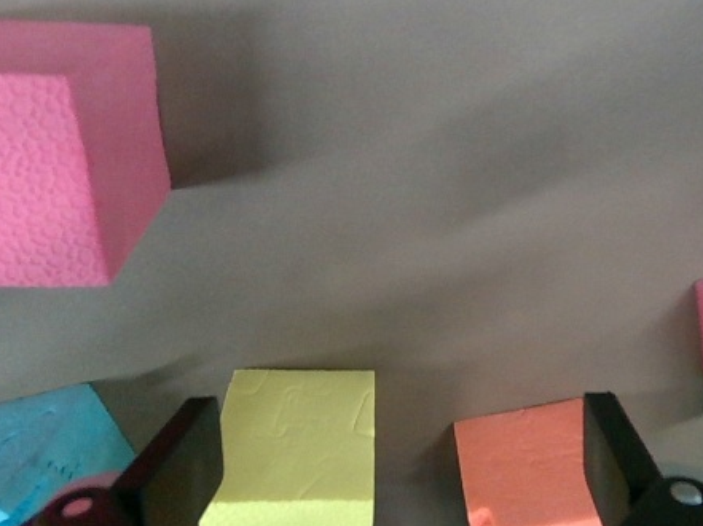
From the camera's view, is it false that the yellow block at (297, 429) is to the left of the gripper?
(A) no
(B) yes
A
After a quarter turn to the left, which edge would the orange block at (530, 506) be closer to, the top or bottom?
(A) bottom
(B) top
B
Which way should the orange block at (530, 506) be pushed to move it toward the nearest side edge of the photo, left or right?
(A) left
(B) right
B
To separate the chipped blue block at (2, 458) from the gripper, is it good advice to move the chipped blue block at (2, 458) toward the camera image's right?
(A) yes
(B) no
B
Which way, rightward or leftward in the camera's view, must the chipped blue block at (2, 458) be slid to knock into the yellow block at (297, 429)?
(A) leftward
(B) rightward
B
